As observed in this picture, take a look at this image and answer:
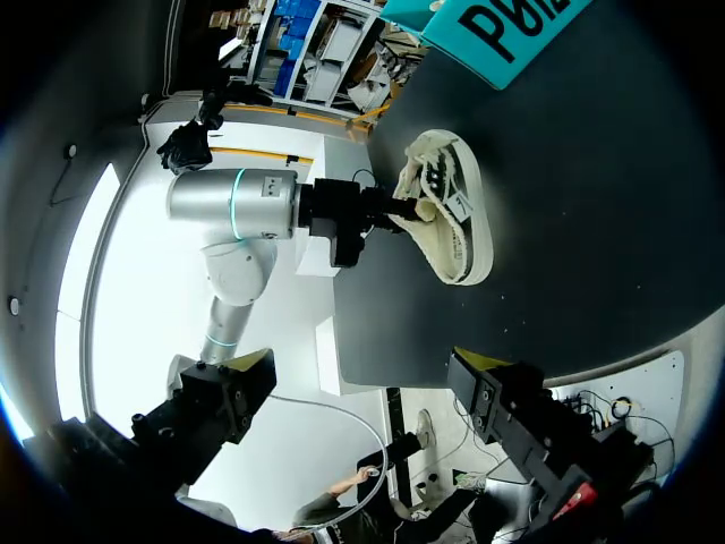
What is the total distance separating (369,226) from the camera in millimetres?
348

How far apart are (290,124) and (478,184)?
2.330 meters

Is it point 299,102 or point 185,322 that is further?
point 299,102

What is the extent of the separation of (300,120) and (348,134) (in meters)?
0.520

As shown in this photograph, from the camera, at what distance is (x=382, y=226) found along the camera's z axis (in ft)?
1.190

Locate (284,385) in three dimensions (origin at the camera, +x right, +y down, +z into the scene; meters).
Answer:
(-0.542, 0.788, 1.417)

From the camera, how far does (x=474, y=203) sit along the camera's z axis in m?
0.272

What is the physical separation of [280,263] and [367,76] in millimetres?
1900

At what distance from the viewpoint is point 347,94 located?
225.1 cm

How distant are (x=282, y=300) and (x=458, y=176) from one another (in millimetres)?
1543

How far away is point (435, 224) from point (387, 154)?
32.0 cm

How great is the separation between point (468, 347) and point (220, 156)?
91.34 inches

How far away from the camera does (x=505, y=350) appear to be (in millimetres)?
247

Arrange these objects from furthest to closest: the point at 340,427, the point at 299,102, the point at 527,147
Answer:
the point at 299,102, the point at 340,427, the point at 527,147

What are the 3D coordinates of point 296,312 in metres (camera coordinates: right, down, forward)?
(-0.485, 0.301, 1.623)

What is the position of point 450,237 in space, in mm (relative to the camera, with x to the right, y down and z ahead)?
(121, -46, 321)

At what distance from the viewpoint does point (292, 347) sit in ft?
5.032

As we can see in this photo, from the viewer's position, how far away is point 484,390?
71mm

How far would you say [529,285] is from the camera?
22.8cm

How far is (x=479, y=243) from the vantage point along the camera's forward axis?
273mm

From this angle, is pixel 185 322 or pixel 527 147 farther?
pixel 185 322

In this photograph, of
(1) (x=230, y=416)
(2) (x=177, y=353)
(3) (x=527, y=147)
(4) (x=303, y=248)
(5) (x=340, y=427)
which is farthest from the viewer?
(5) (x=340, y=427)

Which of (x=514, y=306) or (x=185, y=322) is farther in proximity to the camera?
(x=185, y=322)
